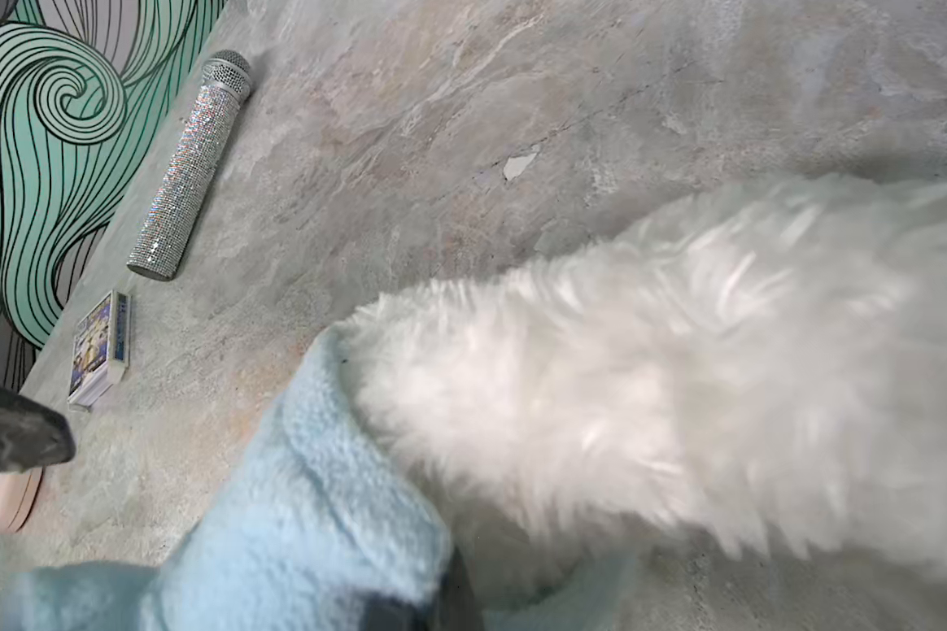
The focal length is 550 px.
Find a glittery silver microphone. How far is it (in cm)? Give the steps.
Location: (226, 71)
Endpoints: (150, 276), (235, 53)
Apparent span = sqrt((235 - 150)**2 + (276 - 53)**2) = 239 px
True span ~ 22.6 cm
Distance = focal length * true span / apparent span = 550 * 22.6 / 239 = 52.0 cm
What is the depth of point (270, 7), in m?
0.657
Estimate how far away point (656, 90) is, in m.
0.286
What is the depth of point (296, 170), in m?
0.463
